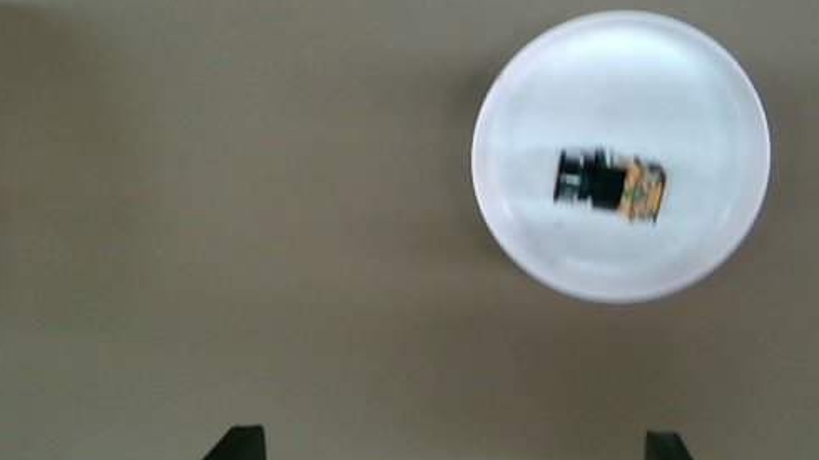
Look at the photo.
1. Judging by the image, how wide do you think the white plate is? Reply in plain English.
The estimated width of the white plate is 18.7 cm.
